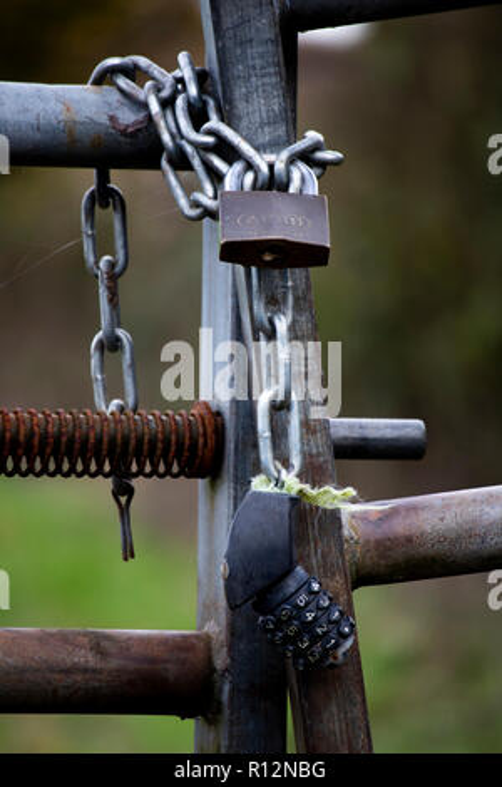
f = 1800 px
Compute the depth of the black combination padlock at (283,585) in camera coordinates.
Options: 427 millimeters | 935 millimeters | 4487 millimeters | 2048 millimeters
935 millimeters
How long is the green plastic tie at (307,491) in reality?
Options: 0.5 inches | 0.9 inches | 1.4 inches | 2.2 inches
2.2 inches
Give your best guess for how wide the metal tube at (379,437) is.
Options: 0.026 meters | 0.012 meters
0.026 meters
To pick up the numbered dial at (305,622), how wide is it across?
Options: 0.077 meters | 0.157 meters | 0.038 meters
0.038 meters
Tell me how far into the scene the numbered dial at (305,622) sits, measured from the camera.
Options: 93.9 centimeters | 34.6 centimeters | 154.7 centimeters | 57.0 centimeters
93.9 centimeters
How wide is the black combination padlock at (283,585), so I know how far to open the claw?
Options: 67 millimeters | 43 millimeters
43 millimeters
